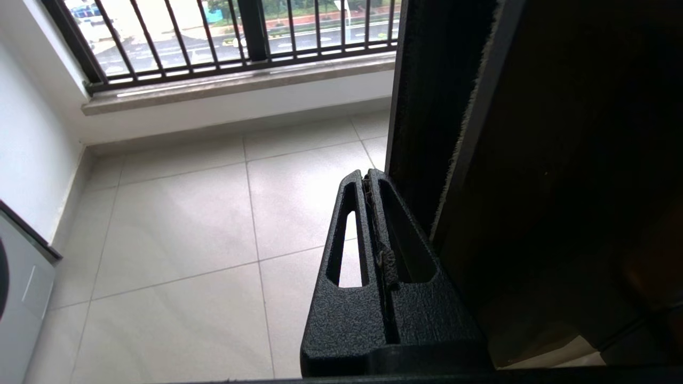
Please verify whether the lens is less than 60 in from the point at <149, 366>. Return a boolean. True
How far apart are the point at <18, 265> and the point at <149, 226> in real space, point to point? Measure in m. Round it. 0.44
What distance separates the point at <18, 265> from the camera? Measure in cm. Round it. 108
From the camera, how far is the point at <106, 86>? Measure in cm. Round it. 163
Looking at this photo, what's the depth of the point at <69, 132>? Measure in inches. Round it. 63
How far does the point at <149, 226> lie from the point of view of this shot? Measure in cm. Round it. 146
